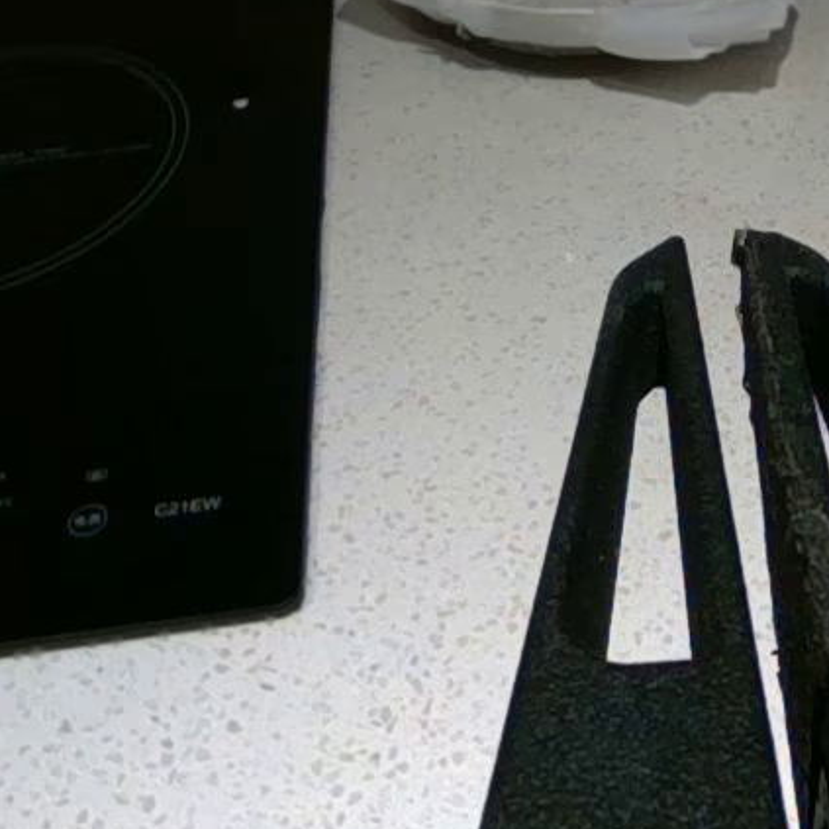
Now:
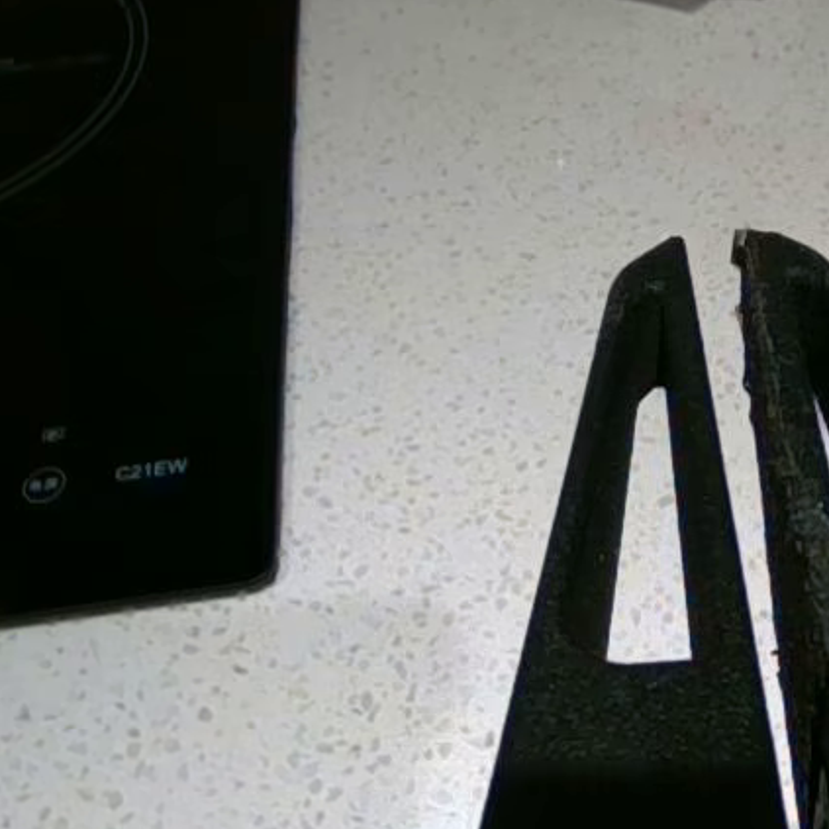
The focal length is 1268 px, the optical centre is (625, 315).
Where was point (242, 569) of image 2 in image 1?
[269, 595]
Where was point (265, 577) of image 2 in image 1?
[291, 603]
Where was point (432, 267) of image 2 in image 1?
[449, 328]
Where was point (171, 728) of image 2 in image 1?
[202, 738]
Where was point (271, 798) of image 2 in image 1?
[295, 801]
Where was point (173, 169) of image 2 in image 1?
[211, 242]
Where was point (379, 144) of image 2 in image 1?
[401, 220]
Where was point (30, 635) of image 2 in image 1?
[71, 656]
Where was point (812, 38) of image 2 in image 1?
[801, 126]
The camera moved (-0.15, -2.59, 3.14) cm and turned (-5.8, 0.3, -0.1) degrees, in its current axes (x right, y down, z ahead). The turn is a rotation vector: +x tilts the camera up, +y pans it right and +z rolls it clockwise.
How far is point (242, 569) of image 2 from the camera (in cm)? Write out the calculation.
Same point in image 1: (269, 595)
Lens distortion: small
Corrected for the turn = (269, 595) rotated by (5.8, -0.3, 0.1) degrees = (268, 463)
Disparity in y = 463 - 569 = -106 px
Pixels from centre = 463 - 315 = 148 px
Depth = (focal length * move down - pixels from centre * move ahead) / disparity = (1268 * (-2.59) - 148 * 3.14) / (-106) = (-3284.12 - 464.72) / (-106) = -3748.84 / (-106) = 35.4 cm
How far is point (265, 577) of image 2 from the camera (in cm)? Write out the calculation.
Same point in image 1: (291, 603)
Lens distortion: small
Corrected for the turn = (291, 603) rotated by (5.8, -0.3, 0.1) degrees = (289, 470)
Disparity in y = 470 - 577 = -107 px
Pixels from centre = 470 - 315 = 155 px
Depth = (focal length * move down - pixels from centre * move ahead) / disparity = (1268 * (-2.59) - 155 * 3.14) / (-107) = (-3284.12 - 486.7) / (-107) = -3770.82 / (-107) = 35.2 cm
